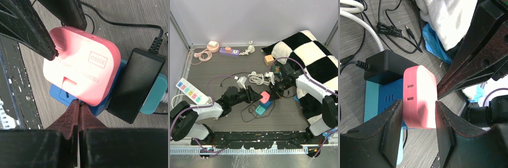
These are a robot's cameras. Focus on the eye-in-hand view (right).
Query: Is the black adapter at (384, 66) on the left or right of the gripper as seen in the photo? Tell me briefly.
Result: left
Query: How far is the fingertip position from the pink plug at (419, 96)? Tell me briefly.
Result: Approximately 0.8 cm.
